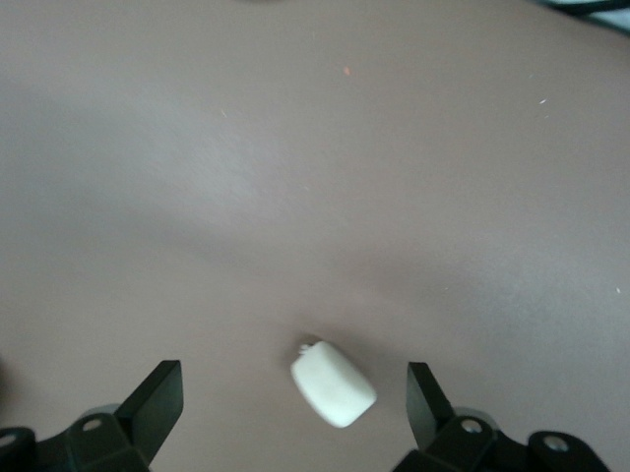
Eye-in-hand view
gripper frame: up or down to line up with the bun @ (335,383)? down
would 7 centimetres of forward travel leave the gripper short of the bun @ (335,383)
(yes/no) Yes
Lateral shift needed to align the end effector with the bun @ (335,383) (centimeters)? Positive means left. -2.2
